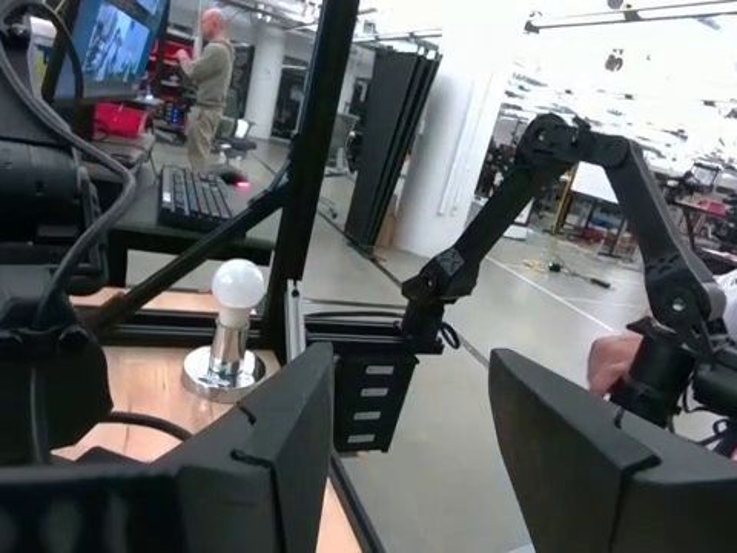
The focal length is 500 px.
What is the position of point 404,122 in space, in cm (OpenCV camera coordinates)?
(27.7, -118.1, 381.6)

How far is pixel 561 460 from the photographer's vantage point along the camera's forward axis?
0.075 metres

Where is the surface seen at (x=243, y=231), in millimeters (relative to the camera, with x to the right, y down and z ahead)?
(-155, -56, 620)

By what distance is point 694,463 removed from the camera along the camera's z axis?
60 mm

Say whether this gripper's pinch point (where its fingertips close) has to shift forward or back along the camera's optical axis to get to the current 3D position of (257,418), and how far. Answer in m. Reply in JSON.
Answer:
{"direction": "back", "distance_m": 0.038}

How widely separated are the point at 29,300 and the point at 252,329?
0.460 m

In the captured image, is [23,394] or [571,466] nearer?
[571,466]

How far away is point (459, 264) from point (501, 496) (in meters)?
1.362

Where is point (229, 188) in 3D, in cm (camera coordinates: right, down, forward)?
(-33.3, -21.1, 119.6)

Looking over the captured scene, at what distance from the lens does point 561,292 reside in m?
4.405

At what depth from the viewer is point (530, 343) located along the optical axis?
10.392 feet

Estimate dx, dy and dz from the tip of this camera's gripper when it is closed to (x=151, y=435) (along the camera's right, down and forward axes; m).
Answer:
(-0.221, 0.134, 0.369)

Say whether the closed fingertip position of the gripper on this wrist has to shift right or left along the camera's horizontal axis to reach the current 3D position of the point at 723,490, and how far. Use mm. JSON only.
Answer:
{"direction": "right", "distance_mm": 22}

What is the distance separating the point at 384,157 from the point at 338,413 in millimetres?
3331

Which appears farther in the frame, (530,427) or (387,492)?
(387,492)

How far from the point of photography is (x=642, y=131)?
475.2cm

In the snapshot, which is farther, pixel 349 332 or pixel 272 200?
pixel 349 332

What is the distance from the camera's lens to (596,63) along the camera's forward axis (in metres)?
4.863

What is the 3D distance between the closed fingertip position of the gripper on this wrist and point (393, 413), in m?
0.717

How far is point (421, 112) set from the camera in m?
3.888

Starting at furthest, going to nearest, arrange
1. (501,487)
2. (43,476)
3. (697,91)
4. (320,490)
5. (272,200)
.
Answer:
(697,91), (501,487), (272,200), (320,490), (43,476)

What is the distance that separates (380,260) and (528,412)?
391.3 centimetres

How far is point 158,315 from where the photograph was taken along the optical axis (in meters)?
0.654

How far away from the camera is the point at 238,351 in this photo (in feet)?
1.900

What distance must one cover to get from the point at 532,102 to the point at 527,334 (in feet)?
9.673

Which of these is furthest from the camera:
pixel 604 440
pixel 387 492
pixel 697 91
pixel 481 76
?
pixel 697 91

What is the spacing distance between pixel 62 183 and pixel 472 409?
2274 mm
